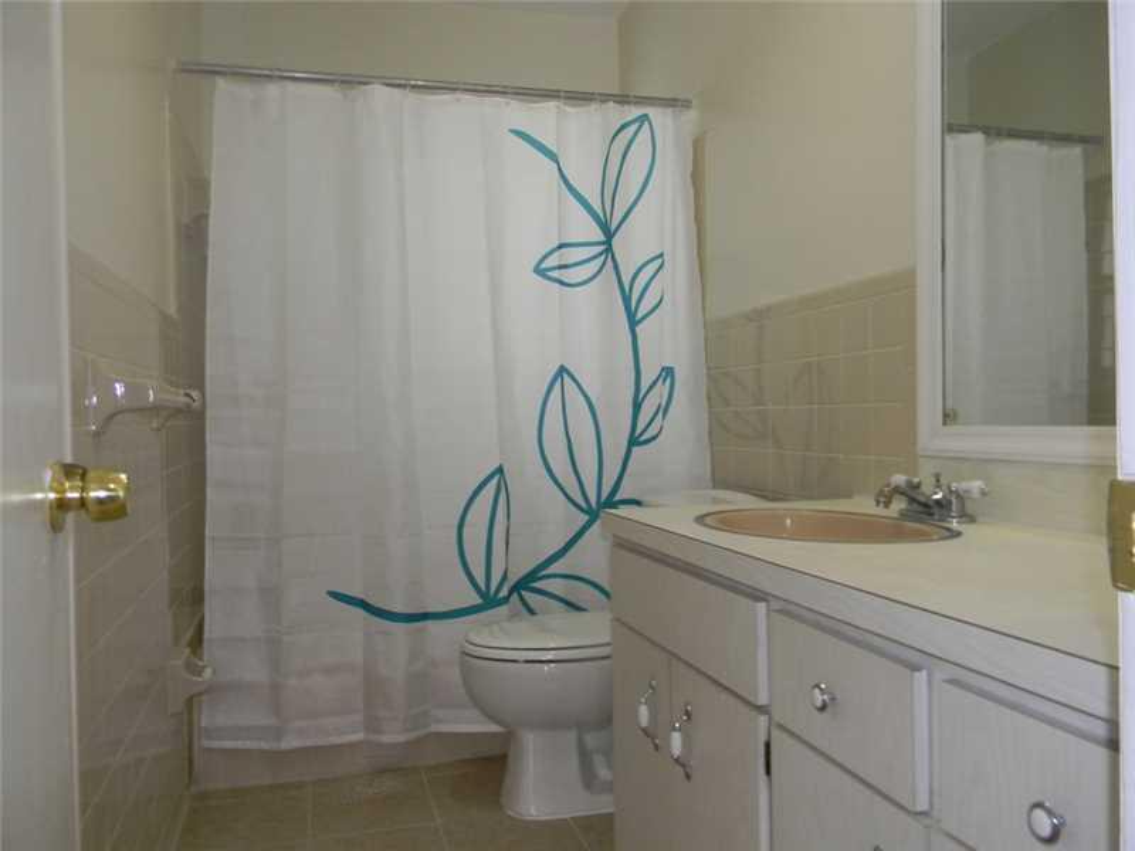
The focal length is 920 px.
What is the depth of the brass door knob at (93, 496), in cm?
84.6
